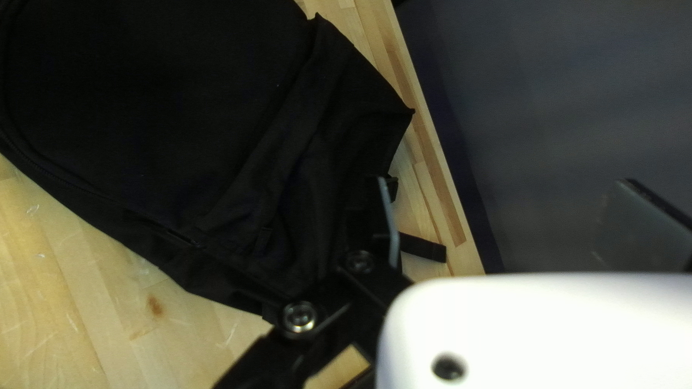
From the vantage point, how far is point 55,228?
36.6cm

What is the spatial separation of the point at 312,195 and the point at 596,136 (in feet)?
1.528

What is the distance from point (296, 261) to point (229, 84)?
186 mm

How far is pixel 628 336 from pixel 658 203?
8.0 cm

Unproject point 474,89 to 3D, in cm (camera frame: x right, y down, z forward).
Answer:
(23.4, -19.2, 72.1)

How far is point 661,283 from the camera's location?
8.2 cm

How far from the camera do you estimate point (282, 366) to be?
88 mm

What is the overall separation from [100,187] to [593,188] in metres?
0.665

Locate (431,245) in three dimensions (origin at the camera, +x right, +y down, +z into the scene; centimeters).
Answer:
(12.7, 7.6, 59.0)

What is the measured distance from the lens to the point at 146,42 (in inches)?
13.49

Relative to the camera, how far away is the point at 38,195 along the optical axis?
36.1 cm

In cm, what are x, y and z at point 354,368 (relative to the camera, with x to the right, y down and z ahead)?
(1.1, 22.4, 51.1)

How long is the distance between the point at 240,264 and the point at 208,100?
0.159 metres

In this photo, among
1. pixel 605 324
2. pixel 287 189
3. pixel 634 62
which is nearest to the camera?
pixel 605 324

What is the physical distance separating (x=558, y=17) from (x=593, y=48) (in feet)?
0.228

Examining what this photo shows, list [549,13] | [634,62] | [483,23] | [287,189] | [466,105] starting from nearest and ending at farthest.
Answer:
1. [287,189]
2. [634,62]
3. [549,13]
4. [483,23]
5. [466,105]

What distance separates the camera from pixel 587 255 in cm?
67.1

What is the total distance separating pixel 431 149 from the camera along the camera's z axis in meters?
0.617

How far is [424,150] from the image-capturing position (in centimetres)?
60.9

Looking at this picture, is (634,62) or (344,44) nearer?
(344,44)

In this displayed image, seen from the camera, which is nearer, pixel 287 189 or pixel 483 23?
pixel 287 189

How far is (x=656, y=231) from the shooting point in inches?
4.93

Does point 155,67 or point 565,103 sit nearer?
point 155,67
